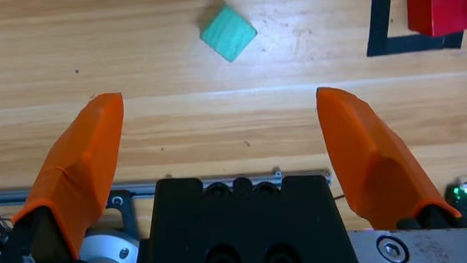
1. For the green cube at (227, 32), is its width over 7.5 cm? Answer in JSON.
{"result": false}
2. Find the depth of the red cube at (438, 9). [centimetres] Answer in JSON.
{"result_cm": 30.2}
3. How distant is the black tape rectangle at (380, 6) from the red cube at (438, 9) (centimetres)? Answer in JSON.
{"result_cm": 5.3}
